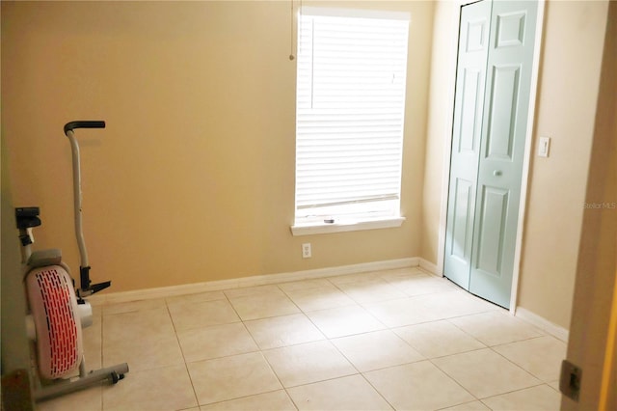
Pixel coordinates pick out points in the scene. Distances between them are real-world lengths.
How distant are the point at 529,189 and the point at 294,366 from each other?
6.15 ft

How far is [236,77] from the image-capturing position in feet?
11.5

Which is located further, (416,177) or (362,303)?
(416,177)

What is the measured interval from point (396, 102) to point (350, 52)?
59 centimetres

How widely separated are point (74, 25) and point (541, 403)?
11.3 ft

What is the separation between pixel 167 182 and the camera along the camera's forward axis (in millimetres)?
3455

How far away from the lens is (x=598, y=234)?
704 millimetres

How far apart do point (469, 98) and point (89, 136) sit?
2.73 metres

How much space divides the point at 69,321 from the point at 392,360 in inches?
66.7

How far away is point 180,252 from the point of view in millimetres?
3582

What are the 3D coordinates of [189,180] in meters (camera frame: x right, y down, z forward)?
(-0.87, -0.18, 3.51)

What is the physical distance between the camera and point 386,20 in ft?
12.6

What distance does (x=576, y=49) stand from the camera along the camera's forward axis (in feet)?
9.09

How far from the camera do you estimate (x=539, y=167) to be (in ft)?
10.0

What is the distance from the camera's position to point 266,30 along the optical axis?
11.5 feet

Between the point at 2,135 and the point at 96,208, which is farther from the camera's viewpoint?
the point at 96,208

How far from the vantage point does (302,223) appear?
3.94 metres

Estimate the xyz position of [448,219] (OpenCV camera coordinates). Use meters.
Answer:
(1.15, 0.11, 3.95)

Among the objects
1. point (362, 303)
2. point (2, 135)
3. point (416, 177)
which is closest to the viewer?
point (2, 135)

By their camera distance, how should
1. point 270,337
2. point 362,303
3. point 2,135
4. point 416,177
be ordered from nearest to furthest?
point 2,135, point 270,337, point 362,303, point 416,177

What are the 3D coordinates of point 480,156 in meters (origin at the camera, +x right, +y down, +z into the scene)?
(1.27, -0.36, 3.54)

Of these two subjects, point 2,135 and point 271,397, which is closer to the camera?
point 2,135

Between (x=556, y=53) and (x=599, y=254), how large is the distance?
2628 millimetres
